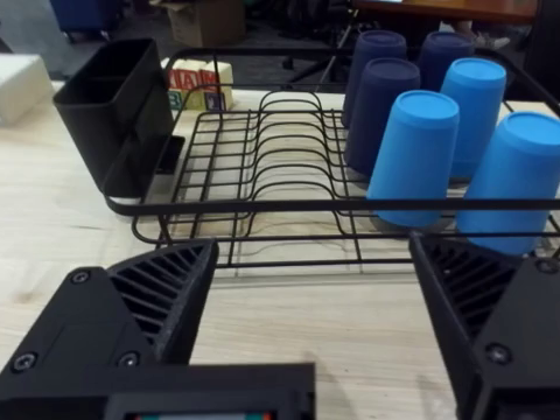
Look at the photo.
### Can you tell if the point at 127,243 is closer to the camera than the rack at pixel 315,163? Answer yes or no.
Yes

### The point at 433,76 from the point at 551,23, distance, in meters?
0.981 meters

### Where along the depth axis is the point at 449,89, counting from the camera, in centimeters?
40.3 centimeters

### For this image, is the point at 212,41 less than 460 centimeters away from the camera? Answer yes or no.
Yes

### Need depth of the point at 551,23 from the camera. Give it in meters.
1.142 meters

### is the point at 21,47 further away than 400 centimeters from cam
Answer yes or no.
No

